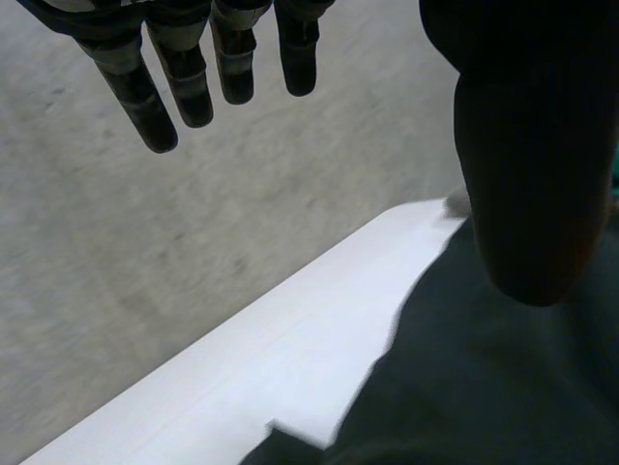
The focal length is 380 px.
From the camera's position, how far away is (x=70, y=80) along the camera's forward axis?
21.08 inches

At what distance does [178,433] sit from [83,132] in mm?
430

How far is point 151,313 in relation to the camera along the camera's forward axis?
1.948 ft

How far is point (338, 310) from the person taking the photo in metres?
0.530

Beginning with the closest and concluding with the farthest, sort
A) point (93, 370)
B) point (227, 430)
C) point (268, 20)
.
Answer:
point (227, 430) → point (93, 370) → point (268, 20)

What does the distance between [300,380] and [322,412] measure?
6.4cm

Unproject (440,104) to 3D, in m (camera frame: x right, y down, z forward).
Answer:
(0.380, -0.385, 1.105)

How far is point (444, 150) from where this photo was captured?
1112 mm

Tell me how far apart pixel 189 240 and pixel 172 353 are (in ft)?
0.602

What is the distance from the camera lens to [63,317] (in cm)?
52.1

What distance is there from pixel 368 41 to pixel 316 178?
392mm

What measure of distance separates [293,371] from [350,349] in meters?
0.070

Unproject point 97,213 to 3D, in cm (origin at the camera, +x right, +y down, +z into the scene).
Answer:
(-31.2, -3.2, 55.2)

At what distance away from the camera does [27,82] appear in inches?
19.91

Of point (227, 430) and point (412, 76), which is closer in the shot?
point (227, 430)

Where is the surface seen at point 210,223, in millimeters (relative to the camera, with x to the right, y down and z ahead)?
(-174, -22, 660)

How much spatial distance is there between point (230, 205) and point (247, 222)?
0.144 feet

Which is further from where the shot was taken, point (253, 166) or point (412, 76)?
point (412, 76)

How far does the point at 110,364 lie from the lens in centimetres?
55.4

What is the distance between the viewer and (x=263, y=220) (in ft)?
2.387

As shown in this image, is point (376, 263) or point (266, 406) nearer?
point (266, 406)

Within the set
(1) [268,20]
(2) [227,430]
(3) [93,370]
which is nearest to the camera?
(2) [227,430]

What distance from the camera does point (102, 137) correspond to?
560mm
